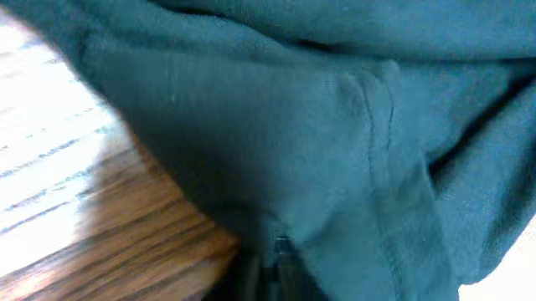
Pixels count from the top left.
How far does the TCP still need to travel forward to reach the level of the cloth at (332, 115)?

approx. 1.0 in

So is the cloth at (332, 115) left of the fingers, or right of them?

right

